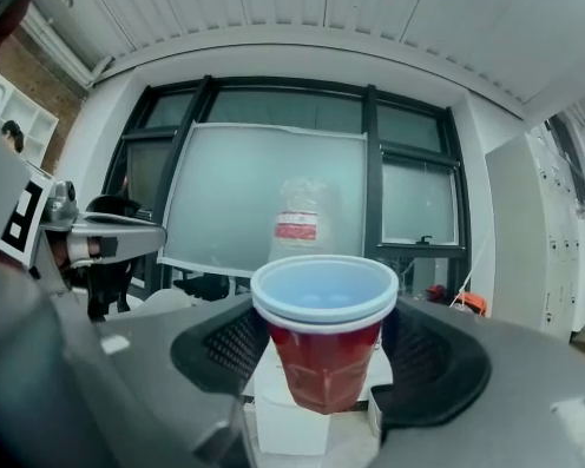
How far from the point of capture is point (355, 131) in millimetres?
1405

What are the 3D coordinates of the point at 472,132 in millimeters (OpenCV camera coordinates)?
(1588, -872, 932)

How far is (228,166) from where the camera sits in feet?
4.538

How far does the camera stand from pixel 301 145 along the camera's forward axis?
1343mm

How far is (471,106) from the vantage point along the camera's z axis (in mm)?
883

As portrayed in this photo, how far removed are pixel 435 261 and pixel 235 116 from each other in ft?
7.970

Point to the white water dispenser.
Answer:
[284, 422]

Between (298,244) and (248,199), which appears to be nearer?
(298,244)

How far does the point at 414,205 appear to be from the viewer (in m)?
1.233

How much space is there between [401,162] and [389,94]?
765 millimetres

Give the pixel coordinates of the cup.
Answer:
[323,342]

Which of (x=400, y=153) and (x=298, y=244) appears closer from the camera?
(x=298, y=244)

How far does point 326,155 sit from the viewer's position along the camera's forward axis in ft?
4.341

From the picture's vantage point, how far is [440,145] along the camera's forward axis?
130.1 cm

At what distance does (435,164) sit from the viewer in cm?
118.8

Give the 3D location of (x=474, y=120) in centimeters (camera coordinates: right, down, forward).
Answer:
(159.9, -97.4, 87.5)

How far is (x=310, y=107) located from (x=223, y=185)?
3.581ft

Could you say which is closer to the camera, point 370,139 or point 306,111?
point 370,139

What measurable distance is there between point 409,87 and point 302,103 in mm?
1093
